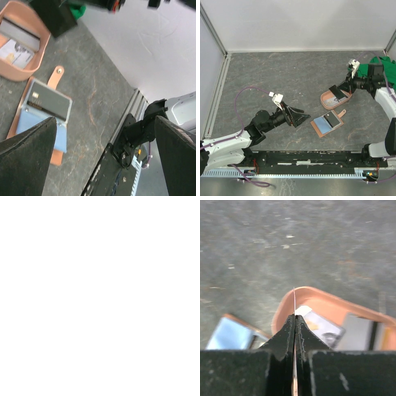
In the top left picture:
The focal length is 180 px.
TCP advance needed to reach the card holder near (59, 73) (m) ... 0.221
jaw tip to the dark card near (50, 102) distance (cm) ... 23.0
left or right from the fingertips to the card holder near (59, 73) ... left
